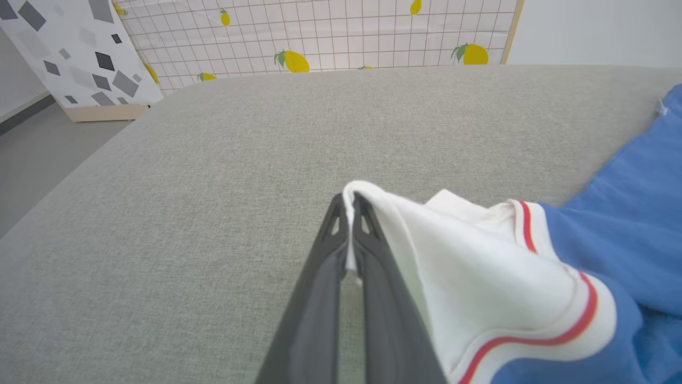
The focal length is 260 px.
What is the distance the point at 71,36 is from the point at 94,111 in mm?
350

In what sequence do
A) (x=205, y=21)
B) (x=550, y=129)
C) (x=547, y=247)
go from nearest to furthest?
(x=547, y=247)
(x=550, y=129)
(x=205, y=21)

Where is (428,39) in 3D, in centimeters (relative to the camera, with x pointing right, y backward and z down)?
(28.2, -79.8, -44.5)

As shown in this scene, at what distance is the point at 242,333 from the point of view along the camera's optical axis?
0.142 metres

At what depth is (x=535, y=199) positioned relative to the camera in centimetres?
17.8

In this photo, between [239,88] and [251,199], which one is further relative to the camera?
[239,88]

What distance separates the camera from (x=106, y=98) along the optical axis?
1.070m

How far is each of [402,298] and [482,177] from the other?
169mm

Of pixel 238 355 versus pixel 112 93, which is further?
pixel 112 93

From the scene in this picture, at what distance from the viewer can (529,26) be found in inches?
34.95

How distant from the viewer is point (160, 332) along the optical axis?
0.144m

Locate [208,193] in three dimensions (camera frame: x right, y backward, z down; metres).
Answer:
(-0.108, -0.214, 0.010)

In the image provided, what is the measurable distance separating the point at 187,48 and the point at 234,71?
17.3cm

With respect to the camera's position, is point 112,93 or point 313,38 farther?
point 112,93

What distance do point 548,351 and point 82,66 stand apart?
4.903 ft

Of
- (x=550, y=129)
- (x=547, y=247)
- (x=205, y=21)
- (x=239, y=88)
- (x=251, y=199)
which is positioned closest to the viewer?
(x=547, y=247)

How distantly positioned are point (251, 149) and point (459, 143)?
0.193 meters

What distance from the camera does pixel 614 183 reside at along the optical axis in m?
0.173

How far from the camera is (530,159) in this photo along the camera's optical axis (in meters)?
0.205

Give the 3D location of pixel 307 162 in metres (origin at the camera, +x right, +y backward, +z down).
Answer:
(-0.027, -0.228, -0.017)

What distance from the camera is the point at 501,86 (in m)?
0.307

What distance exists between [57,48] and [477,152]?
147.2 centimetres

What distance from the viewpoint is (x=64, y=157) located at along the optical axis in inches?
38.49
